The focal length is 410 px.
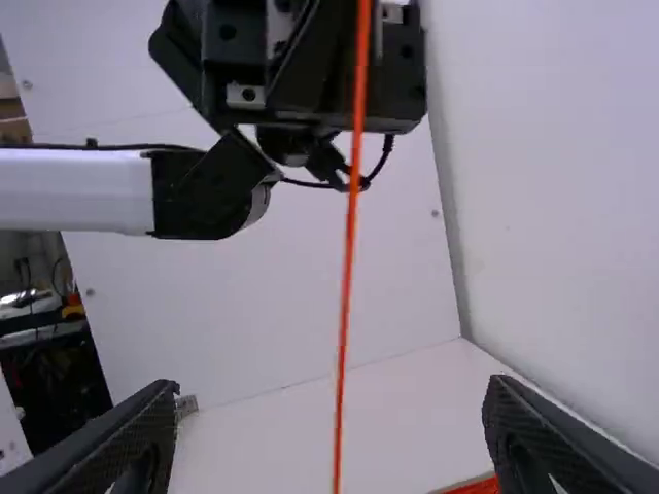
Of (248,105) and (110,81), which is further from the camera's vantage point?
(110,81)

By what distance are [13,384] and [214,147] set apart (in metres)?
1.840

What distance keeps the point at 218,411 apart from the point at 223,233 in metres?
0.680

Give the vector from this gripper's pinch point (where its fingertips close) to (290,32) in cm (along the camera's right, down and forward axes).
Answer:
(-1.7, -12.4, 6.8)

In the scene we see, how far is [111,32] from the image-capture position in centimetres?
74.0

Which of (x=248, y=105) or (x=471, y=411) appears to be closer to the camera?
(x=248, y=105)

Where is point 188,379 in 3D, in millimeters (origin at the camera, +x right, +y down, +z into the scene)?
(-296, 266, 839)

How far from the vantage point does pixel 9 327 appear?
4.986 ft

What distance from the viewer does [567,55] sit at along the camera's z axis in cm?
53.3

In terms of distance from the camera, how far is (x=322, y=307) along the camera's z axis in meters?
0.875

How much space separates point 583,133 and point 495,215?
0.816 feet

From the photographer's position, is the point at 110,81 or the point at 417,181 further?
the point at 417,181

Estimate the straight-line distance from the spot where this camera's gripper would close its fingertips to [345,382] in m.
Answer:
0.794

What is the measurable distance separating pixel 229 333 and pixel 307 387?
0.202 meters

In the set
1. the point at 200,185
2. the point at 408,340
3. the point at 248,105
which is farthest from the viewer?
the point at 408,340

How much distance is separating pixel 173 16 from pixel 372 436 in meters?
0.629

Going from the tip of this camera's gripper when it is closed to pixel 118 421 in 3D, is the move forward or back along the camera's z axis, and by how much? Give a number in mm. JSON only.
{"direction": "back", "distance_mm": 23}

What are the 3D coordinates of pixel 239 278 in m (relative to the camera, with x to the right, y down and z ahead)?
(-0.188, 0.055, 0.833)

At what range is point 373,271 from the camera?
0.890 m

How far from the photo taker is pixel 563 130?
22.20 inches

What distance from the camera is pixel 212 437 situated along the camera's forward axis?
2.422ft

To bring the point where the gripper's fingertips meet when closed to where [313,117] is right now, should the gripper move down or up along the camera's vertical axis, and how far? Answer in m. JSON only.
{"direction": "up", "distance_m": 0.094}

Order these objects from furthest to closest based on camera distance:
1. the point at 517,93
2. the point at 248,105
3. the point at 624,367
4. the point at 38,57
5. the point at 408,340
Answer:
1. the point at 408,340
2. the point at 38,57
3. the point at 517,93
4. the point at 624,367
5. the point at 248,105

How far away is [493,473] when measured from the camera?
1.716 ft

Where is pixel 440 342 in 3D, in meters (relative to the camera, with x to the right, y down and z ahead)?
(0.256, 0.212, 0.945)

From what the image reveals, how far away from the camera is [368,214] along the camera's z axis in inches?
34.35

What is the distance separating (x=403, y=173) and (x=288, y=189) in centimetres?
25.2
